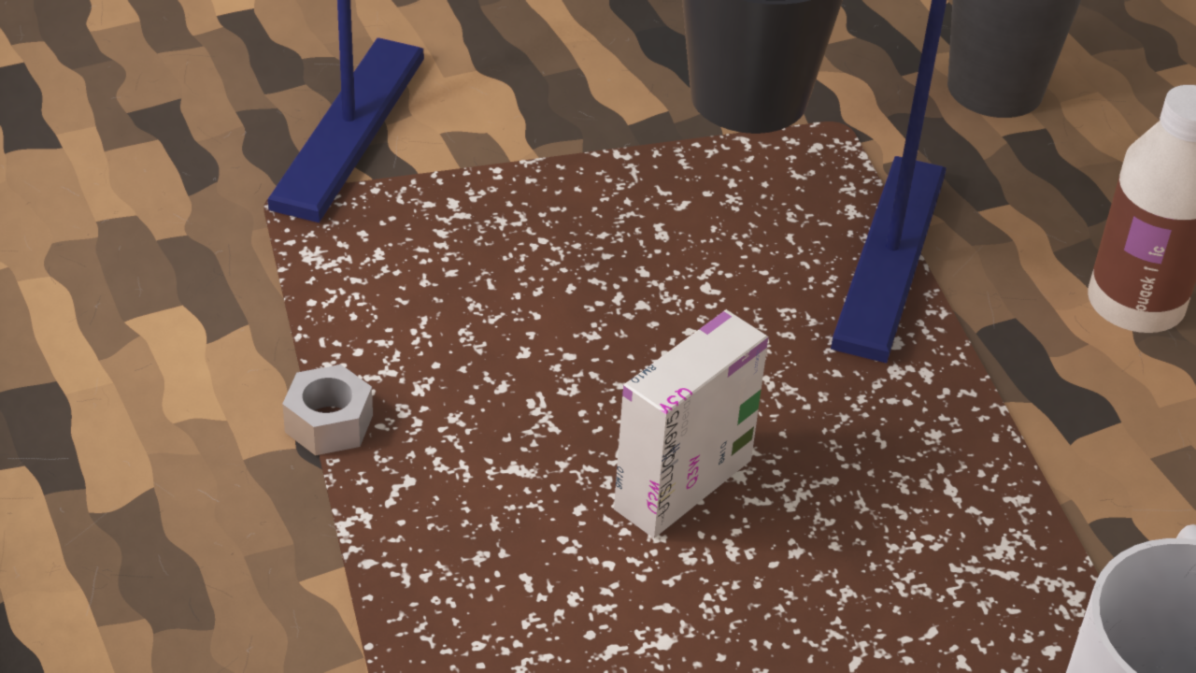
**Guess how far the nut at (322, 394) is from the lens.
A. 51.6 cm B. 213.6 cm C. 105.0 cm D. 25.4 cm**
C.

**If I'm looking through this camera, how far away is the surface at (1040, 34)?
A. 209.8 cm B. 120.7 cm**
B.

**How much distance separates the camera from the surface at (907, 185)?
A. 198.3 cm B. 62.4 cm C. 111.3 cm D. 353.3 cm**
C.

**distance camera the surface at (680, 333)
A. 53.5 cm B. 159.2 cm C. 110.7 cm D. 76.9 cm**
C.

